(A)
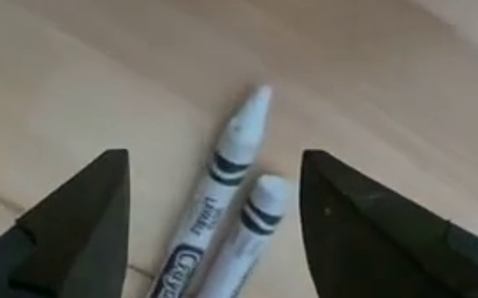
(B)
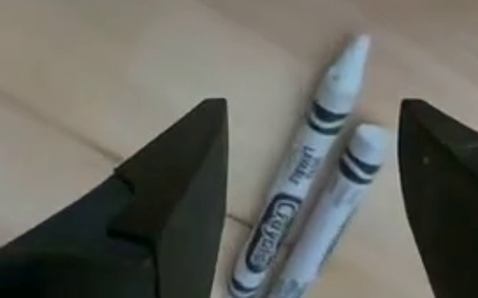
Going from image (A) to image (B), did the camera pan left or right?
left

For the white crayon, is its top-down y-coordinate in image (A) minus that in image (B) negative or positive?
positive

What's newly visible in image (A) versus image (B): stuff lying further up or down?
up

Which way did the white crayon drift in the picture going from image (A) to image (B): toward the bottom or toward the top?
toward the top

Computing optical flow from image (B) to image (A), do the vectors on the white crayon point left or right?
left

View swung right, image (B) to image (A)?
yes

